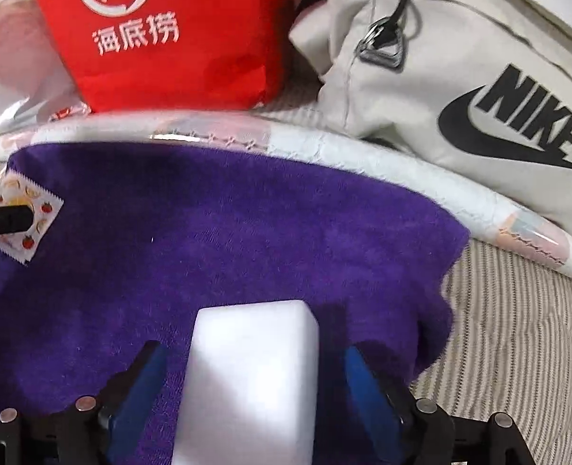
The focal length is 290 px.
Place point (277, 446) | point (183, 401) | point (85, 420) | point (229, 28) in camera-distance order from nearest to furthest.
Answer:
1. point (85, 420)
2. point (277, 446)
3. point (183, 401)
4. point (229, 28)

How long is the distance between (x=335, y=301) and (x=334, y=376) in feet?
0.120

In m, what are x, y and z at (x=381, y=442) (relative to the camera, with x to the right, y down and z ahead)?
(0.031, 0.062, 0.068)

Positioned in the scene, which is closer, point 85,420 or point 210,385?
point 85,420

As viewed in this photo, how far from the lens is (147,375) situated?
81 millimetres

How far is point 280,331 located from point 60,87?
36.5cm

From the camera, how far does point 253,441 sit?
8.1cm

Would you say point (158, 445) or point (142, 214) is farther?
point (142, 214)

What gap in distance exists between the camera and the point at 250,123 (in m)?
0.186

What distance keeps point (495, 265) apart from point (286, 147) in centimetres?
17.2

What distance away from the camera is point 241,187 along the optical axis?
17.0 centimetres

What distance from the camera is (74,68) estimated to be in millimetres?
218

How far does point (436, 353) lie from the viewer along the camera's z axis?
111mm

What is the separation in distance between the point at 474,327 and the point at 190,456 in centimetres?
17.6

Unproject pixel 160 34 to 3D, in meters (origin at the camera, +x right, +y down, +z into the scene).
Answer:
(-0.096, -0.168, 0.183)

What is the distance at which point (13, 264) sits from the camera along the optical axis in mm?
157

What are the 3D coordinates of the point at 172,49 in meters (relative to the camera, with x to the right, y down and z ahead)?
(-0.088, -0.157, 0.196)

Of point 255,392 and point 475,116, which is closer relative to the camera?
point 255,392

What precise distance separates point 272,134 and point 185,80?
0.378ft

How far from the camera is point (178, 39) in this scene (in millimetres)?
187

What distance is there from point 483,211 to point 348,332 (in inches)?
4.95

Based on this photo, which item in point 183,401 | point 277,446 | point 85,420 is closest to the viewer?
point 85,420

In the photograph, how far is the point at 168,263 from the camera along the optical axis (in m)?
0.163
